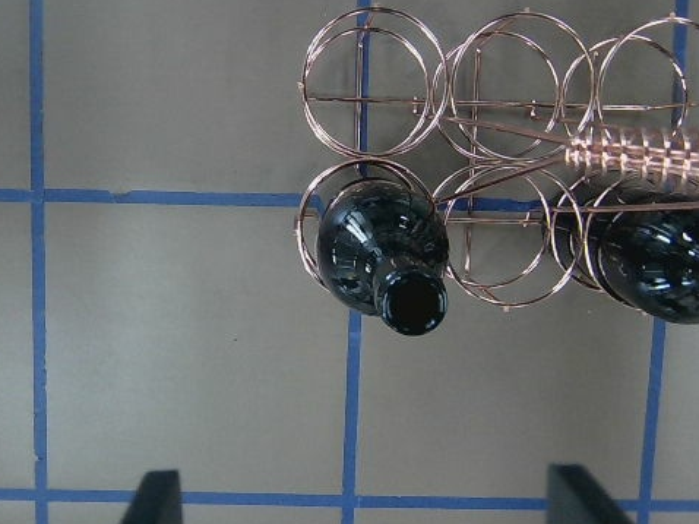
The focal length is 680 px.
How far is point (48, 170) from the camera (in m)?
0.516
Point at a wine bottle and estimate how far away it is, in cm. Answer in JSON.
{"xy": [383, 242], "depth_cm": 33.6}
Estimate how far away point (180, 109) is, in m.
0.512
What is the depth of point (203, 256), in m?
0.523
